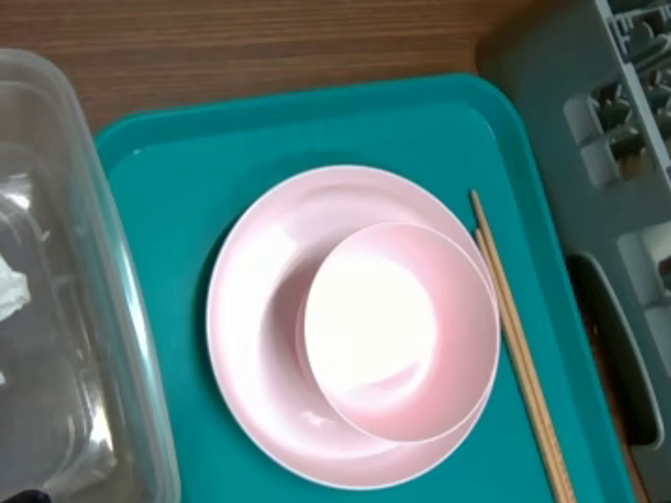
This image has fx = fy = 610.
Q1. Depth of the pink plate located at column 339, row 199 from the viewer (m)? Tell me briefly.
A1. 0.362 meters or so.

Q2. How wide does the pink bowl located at column 400, row 316 measure (m)? Tell me briefly.
A2. That'd be about 0.115 meters.

Q3. From the camera, how far is the pink bowl located at column 400, row 316 (m)? Tell me briefly.
A3. Roughly 0.375 meters from the viewpoint.

Q4. How far is the pink plate located at column 339, row 199 from the pink bowl located at column 400, row 316 (m)? Tell me briefly.
A4. 0.081 meters or so.

